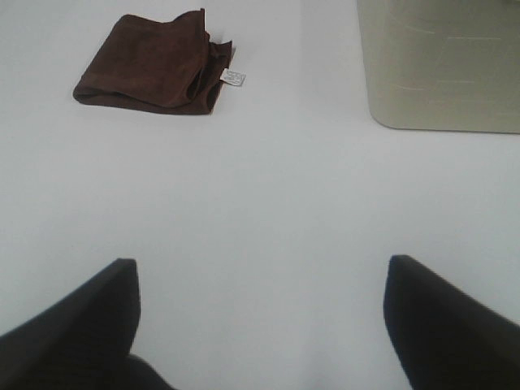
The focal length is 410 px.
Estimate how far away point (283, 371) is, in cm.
32.0
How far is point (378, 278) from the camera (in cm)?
36.5
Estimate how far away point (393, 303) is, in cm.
11.4
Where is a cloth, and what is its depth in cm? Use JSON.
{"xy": [154, 67], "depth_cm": 53.8}
